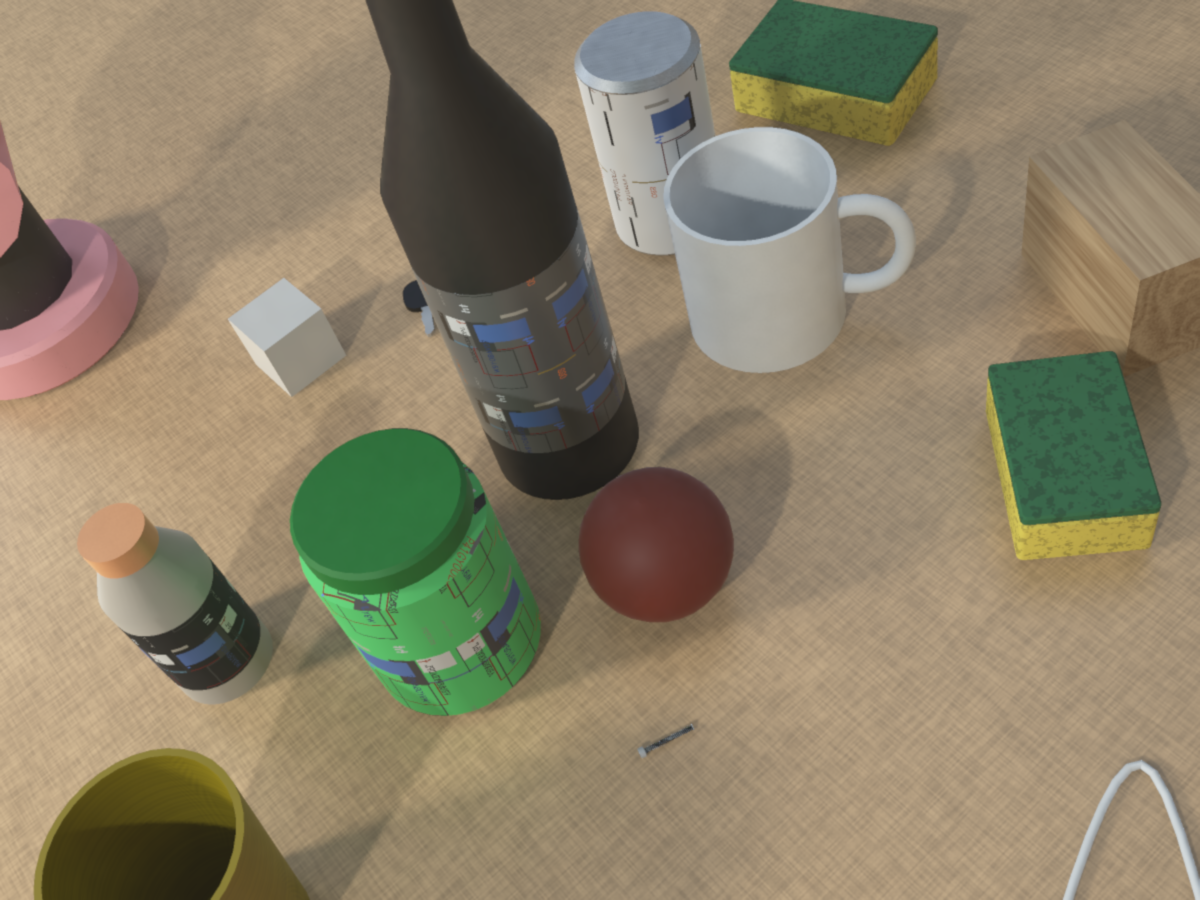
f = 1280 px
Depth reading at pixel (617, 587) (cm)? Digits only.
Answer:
55.2
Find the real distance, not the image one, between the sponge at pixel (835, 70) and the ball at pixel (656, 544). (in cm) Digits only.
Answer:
35.1
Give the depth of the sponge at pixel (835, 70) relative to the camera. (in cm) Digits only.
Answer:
74.7
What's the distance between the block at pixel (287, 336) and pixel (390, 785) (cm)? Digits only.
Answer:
26.2
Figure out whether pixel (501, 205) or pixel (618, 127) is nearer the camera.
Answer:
pixel (501, 205)
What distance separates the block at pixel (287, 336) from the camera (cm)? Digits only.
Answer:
70.3
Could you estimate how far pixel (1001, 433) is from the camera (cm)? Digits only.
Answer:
57.9
